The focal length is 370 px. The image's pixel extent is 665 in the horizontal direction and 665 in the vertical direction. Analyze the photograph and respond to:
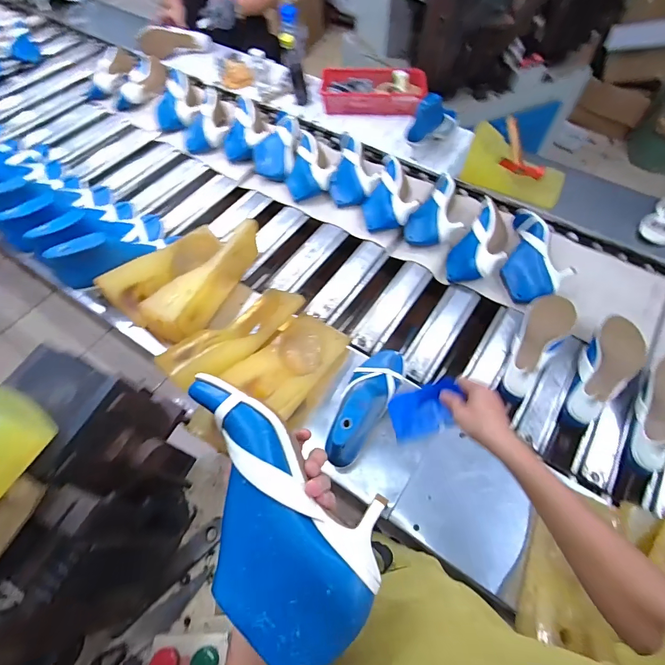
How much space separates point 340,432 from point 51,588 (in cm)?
37.2

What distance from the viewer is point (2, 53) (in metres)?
1.386

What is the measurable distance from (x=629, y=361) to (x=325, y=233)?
75.6 cm

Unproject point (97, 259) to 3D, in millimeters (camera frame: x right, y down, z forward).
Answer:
(-528, -167, 860)

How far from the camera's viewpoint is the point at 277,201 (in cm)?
109.1

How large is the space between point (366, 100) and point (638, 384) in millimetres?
1058

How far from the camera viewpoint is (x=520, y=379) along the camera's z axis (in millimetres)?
749

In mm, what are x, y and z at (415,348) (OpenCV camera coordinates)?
(194, 36, 851)

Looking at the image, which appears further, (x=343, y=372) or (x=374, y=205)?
(x=374, y=205)

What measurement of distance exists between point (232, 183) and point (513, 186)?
81.9 centimetres

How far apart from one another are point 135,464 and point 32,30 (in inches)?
71.97

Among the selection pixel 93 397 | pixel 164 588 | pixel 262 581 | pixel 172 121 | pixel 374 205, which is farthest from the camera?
pixel 172 121

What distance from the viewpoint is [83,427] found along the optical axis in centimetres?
44.7

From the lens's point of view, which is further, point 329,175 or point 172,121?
point 172,121

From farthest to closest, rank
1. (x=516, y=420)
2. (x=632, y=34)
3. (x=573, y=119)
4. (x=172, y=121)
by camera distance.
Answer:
1. (x=573, y=119)
2. (x=632, y=34)
3. (x=172, y=121)
4. (x=516, y=420)

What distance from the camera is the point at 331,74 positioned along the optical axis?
3.866 feet

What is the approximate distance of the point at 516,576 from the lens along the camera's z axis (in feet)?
2.039

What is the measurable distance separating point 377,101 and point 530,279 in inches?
28.75

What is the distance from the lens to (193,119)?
1.176 m

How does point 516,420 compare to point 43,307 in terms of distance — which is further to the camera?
point 43,307

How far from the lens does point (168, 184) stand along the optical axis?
109.7 cm

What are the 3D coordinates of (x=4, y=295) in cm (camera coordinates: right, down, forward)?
(-154.1, -17.8, 182.5)

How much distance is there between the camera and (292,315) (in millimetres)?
827
